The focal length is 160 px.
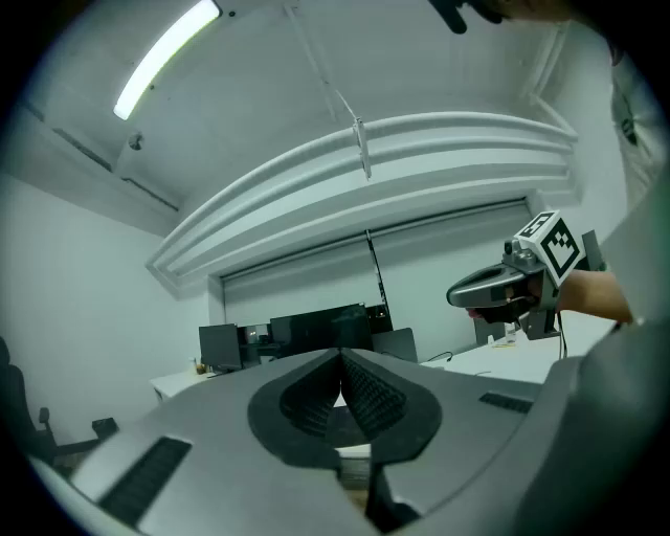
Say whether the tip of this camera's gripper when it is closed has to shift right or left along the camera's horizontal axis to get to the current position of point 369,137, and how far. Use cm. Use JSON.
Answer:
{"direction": "right", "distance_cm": 16.8}

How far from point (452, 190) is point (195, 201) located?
11.585 feet

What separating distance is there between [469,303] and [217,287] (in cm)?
218.3

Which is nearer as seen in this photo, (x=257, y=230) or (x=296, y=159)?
(x=296, y=159)

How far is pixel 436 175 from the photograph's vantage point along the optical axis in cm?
99.6

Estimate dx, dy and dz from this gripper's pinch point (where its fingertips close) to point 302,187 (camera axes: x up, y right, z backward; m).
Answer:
(0.605, -0.244, -0.878)

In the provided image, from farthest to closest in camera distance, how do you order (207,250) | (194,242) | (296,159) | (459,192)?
(207,250) > (194,242) > (459,192) > (296,159)

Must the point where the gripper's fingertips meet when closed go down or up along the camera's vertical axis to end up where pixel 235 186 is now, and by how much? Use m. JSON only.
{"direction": "up", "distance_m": 0.589}

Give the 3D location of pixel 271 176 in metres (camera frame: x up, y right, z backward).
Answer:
(0.567, -0.398, -0.843)

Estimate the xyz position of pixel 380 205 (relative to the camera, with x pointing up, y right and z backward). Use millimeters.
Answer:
(492, 336, -1150)

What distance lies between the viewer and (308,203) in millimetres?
1185

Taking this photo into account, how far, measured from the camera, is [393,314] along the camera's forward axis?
3.862 feet

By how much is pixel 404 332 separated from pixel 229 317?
1827 mm

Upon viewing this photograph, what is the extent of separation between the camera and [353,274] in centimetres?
132.1

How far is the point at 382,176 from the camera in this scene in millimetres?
1063

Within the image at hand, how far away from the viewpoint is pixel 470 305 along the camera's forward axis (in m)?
0.174

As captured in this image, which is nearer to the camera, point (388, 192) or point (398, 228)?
point (388, 192)

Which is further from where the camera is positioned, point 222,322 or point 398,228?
point 222,322

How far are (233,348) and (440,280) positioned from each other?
5.630 ft

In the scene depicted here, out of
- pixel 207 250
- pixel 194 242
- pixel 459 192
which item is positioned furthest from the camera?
pixel 207 250

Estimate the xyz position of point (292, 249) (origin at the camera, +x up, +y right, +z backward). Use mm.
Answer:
(181, -409, -1422)

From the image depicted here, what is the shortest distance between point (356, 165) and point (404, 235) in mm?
688

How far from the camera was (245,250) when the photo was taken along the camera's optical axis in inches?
56.36

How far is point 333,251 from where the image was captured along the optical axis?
1.409m

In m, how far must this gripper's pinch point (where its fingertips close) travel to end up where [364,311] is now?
0.743

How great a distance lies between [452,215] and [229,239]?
2.077 m

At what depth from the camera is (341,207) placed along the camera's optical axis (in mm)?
1248
